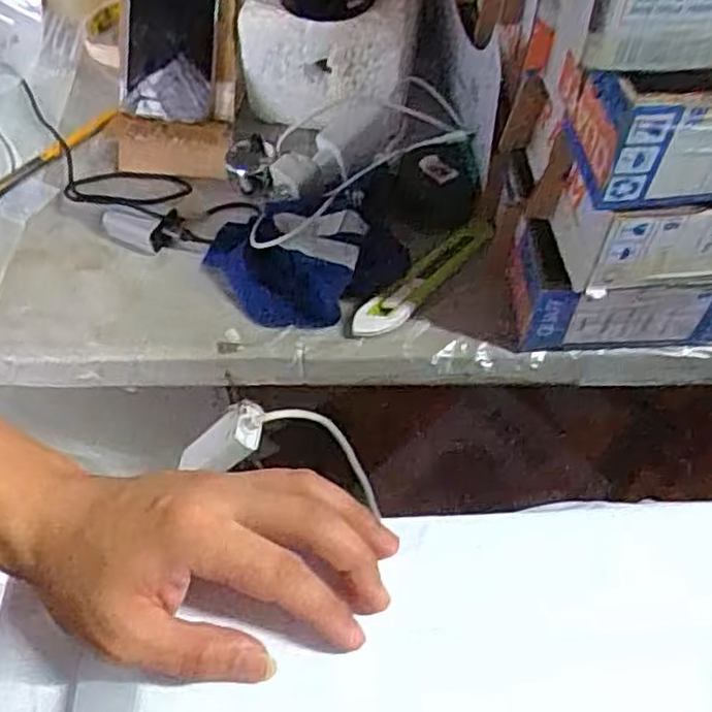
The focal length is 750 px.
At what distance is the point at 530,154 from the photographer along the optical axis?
539mm

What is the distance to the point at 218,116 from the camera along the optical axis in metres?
0.665

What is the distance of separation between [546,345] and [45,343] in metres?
0.379

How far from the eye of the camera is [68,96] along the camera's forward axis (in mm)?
758

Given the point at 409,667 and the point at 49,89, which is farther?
the point at 49,89

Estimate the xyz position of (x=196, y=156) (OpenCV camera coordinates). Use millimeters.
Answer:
(-139, -174, 651)

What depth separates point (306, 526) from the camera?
1.029ft

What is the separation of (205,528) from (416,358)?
0.991ft

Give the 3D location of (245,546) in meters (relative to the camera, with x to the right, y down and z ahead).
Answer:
(-0.045, 0.077, 0.302)

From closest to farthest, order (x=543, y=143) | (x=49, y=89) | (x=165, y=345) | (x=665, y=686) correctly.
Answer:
(x=665, y=686) < (x=543, y=143) < (x=165, y=345) < (x=49, y=89)

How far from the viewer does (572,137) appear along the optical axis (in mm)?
458

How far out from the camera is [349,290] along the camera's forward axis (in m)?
0.575

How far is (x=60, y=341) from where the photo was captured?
57.0cm

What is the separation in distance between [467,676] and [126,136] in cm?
53.3

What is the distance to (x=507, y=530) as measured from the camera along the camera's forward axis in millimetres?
338

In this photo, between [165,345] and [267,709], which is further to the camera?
[165,345]

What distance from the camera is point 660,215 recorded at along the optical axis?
1.403 feet

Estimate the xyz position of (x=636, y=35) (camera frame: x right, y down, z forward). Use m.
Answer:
(0.129, -0.147, 0.343)

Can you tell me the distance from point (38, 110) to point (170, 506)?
0.578 metres

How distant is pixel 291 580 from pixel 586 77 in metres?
0.307

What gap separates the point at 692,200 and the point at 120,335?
40.8cm

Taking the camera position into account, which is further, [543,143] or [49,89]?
[49,89]

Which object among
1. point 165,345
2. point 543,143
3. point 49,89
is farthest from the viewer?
point 49,89
